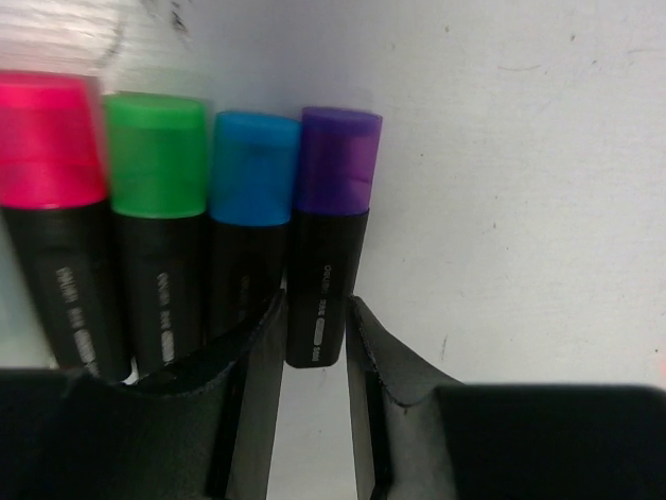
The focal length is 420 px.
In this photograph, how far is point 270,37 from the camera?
12.2 centimetres

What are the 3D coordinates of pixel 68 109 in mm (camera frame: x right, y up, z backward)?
(-67, 35, -104)

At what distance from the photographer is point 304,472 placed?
230 millimetres

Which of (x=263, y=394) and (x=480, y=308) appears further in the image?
(x=480, y=308)

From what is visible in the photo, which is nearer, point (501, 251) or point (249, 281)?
point (249, 281)

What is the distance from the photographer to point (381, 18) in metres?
0.13

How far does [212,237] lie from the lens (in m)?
0.14

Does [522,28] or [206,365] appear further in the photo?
[522,28]

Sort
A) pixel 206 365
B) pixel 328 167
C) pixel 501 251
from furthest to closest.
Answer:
pixel 501 251 > pixel 328 167 > pixel 206 365

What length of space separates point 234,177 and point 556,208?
0.15m

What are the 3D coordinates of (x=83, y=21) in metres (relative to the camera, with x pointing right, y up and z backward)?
(-0.065, 0.059, -0.107)

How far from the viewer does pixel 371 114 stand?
14.2 cm

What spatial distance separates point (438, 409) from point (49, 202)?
0.386ft

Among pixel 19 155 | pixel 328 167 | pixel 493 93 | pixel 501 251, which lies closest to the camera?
pixel 19 155

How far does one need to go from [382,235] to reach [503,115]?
0.213 ft

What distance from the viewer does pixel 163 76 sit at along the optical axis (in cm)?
11.9

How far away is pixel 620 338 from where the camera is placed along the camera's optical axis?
0.26 metres

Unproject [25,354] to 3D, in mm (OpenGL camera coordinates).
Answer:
(-108, -37, -144)

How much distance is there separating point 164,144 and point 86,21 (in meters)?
0.04

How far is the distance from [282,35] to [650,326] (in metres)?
0.29

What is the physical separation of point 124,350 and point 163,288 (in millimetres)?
33

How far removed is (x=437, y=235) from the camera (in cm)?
17.7

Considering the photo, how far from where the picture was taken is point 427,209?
0.554 feet
